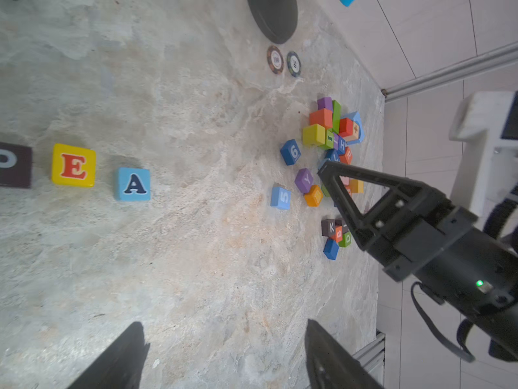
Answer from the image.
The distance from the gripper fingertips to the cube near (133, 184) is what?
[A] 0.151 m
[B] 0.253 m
A
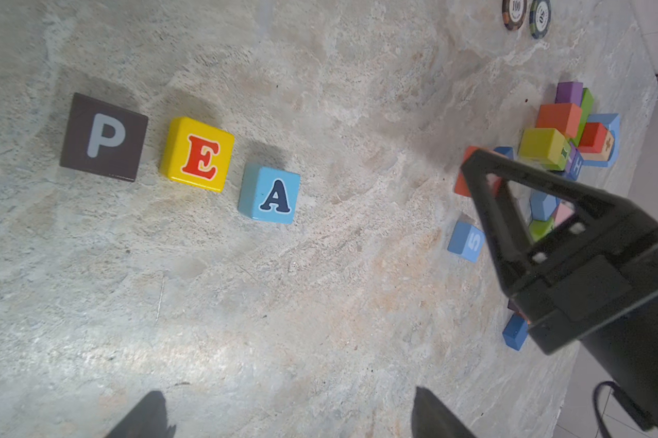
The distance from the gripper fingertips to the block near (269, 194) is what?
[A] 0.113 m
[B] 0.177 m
A
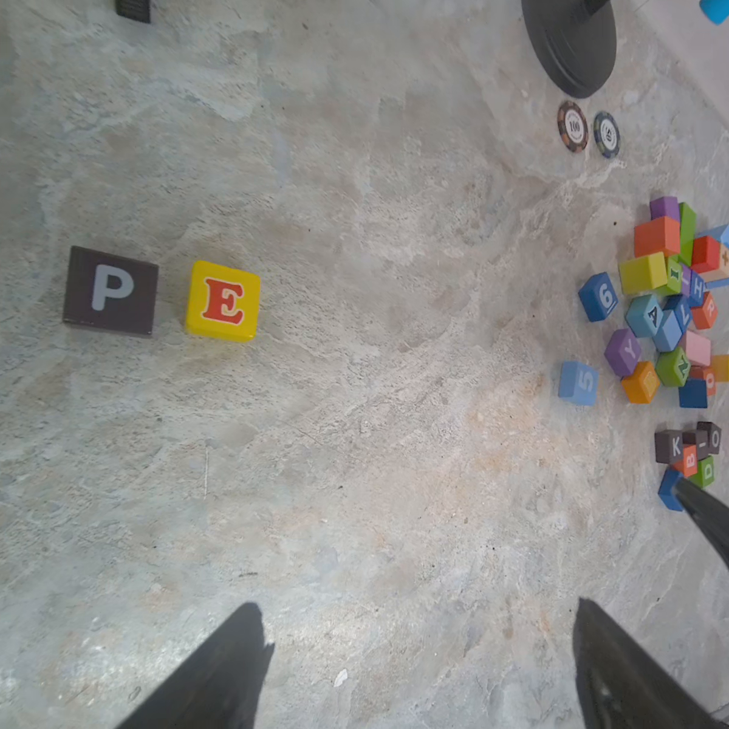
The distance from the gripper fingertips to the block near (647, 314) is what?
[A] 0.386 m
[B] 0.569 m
A
